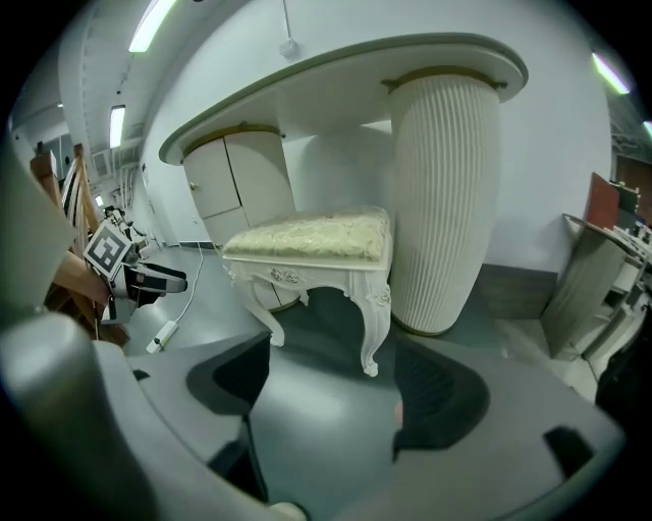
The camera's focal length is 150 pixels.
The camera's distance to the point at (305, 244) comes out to 0.234 metres.
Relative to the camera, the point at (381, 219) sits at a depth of 0.283 metres.
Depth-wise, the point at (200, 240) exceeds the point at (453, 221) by 1.533 metres.
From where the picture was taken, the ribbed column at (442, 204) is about 0.276 metres away.
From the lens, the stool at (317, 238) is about 0.232 metres away.
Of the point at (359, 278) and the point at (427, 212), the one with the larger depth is the point at (427, 212).
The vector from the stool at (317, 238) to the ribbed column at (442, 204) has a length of 0.281 metres.
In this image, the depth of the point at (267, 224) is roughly 0.354 metres.
